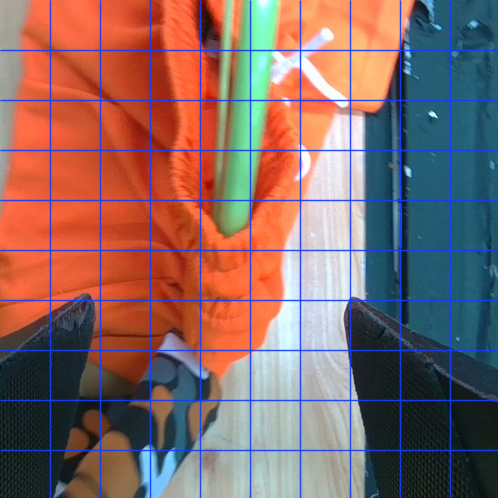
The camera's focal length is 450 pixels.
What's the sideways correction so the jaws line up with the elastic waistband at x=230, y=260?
0.4 centimeters to the right
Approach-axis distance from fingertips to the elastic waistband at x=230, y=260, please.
about 2.3 centimeters
